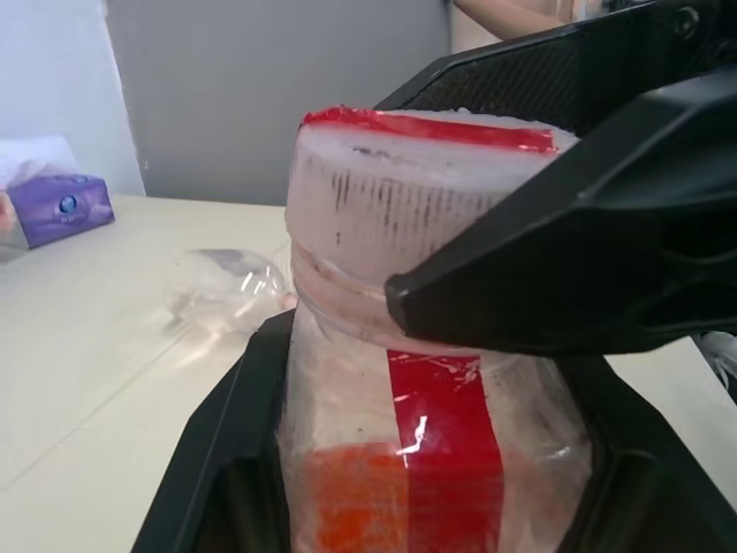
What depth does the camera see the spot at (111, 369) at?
0.336 m.
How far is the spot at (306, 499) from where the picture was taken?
0.061 m.
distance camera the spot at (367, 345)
0.066 m.
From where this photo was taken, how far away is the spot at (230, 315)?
0.342 m.
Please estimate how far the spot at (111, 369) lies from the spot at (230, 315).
0.097 m.
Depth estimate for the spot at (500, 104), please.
0.078 m.
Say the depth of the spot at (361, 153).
0.058 m.
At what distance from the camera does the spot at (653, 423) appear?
0.062 m.
